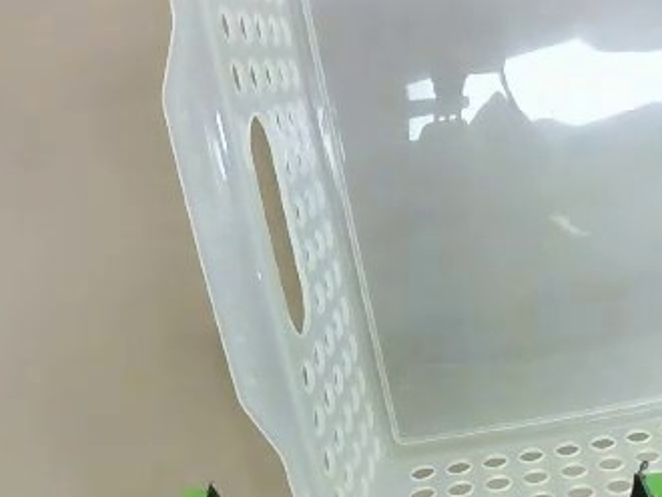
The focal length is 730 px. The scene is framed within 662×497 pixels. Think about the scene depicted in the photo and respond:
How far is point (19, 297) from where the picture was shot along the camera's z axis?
9.86 inches

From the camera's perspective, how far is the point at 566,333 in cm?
22.6

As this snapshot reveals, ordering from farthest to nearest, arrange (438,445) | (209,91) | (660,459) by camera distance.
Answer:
(438,445), (660,459), (209,91)

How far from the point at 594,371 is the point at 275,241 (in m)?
0.113

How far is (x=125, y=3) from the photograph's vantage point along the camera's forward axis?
219mm

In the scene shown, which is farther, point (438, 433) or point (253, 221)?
point (438, 433)

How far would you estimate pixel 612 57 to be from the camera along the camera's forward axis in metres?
0.203

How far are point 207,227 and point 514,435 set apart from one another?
13.6cm

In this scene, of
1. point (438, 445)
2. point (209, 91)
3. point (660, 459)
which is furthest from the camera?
point (438, 445)

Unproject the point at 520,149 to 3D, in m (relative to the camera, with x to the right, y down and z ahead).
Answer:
(0.057, -0.031, 0.214)

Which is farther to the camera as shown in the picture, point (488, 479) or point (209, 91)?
point (488, 479)

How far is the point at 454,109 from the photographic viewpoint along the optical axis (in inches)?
8.43

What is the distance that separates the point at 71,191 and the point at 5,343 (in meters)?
0.068

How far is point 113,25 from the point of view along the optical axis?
0.222 meters

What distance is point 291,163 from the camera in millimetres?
193

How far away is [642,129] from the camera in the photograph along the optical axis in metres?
0.207

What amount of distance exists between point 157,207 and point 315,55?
0.234 ft

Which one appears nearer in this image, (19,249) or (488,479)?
(488,479)

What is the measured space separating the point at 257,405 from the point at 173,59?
0.077m

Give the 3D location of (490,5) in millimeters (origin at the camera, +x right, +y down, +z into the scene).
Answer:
(46, -73, 205)

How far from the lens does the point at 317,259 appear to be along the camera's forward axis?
0.660 feet

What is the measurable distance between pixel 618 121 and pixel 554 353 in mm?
78

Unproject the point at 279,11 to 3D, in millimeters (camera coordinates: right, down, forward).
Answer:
(-16, -68, 201)
